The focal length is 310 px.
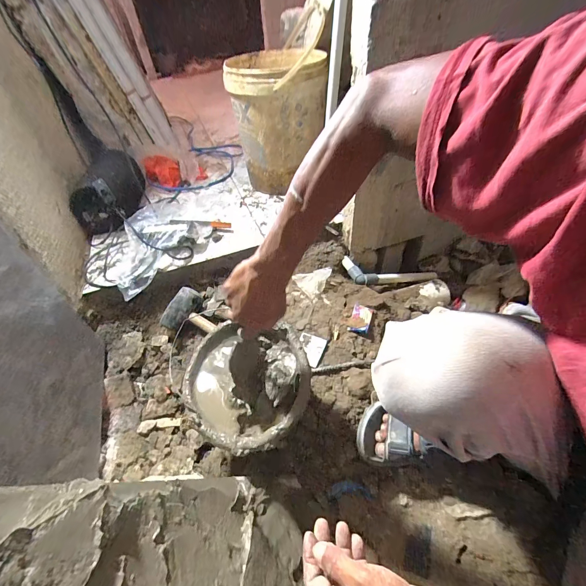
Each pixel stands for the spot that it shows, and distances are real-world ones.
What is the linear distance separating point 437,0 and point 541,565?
0.92m

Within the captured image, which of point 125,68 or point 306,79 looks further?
point 125,68

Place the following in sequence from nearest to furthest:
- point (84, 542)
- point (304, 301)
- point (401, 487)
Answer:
point (84, 542) < point (401, 487) < point (304, 301)

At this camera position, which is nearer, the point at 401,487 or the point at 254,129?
the point at 401,487

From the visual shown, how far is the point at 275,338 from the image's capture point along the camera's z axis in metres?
0.60

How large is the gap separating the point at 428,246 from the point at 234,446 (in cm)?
84.4

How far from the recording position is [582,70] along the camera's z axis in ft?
0.56

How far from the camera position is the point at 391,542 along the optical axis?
20.03 inches

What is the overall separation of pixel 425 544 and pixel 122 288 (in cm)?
84.0

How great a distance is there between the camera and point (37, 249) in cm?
65.5

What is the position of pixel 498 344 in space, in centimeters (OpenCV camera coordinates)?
(17.1, 4.3, 25.4)

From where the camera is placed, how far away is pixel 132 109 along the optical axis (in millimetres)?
1202

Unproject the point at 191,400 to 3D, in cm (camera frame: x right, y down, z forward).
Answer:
(-17.8, 18.9, 53.4)

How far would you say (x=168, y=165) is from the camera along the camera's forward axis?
1151mm

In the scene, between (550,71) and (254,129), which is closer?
(550,71)

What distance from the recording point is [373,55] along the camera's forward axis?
575mm

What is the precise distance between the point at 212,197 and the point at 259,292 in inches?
31.41

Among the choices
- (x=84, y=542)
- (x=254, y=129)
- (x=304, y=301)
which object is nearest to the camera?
(x=84, y=542)

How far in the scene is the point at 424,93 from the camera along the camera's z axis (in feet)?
0.86

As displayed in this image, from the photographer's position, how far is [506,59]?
214 mm

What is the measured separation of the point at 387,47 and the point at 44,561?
82.8cm

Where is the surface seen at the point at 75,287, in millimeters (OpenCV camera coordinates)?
(-550, -13, 773)

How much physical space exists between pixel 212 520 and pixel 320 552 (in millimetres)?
147
